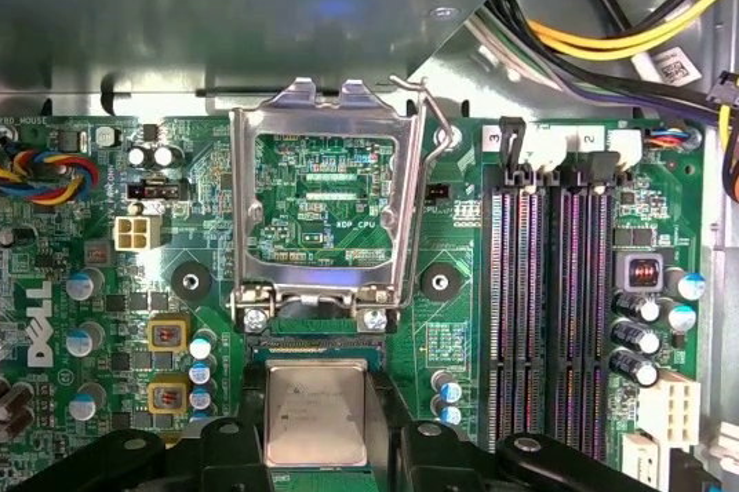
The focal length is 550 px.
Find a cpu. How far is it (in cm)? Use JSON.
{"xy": [315, 412], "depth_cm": 15.7}
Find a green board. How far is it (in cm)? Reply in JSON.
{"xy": [463, 331], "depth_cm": 16.7}
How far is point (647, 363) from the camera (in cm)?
15.5
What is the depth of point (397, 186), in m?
0.15
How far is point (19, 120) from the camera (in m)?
0.16
